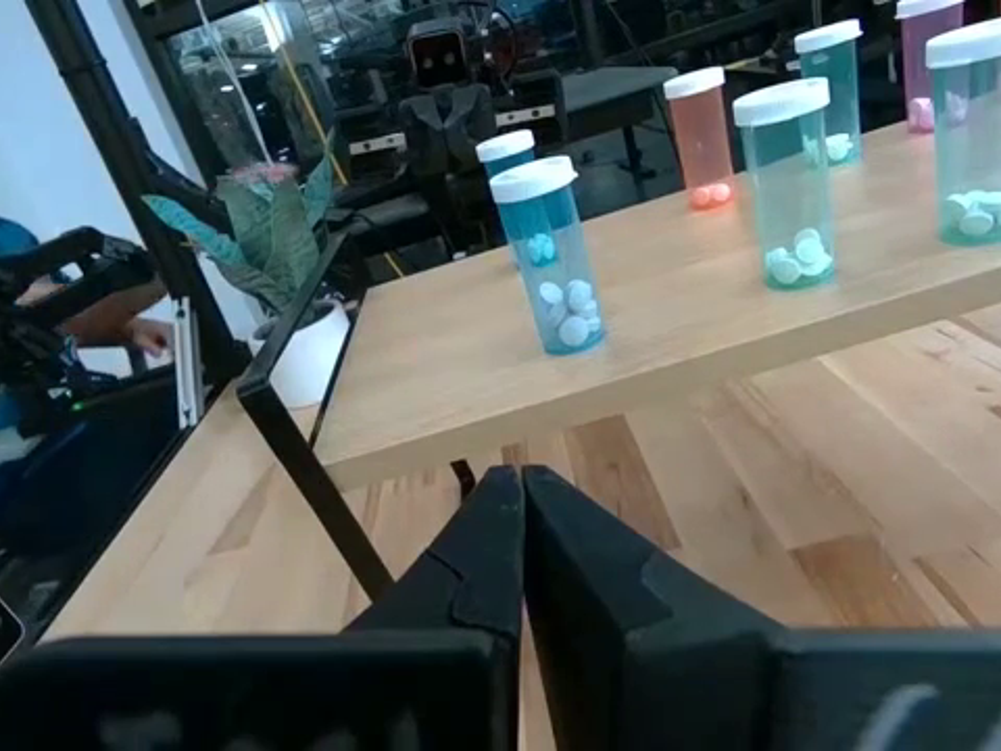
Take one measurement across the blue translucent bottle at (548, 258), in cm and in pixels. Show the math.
Actual span ≈ 2.2 cm
Edge pixels: (521, 267), (584, 247)
Span in pixels = √((584 - 521)² + (267 - 247)²) = 66 px
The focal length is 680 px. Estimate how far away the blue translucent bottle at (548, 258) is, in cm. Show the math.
Distance = focal length · actual span / span in pixels = 680 · 2.2 / 66 = 22.7 cm
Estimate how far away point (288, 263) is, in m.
0.607
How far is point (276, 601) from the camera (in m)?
0.397
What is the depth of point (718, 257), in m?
0.271
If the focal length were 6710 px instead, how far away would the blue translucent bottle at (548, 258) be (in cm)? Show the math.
Distance = focal length · actual span / span in pixels = 6710 · 2.2 / 66 = 223.7 cm
